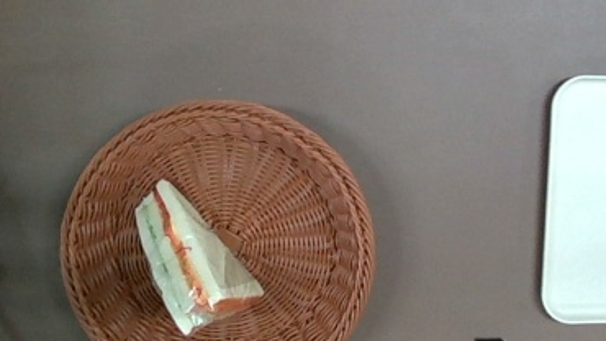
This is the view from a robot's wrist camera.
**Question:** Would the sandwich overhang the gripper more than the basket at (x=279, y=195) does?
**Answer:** no

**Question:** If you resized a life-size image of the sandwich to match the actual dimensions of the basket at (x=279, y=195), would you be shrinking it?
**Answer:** no

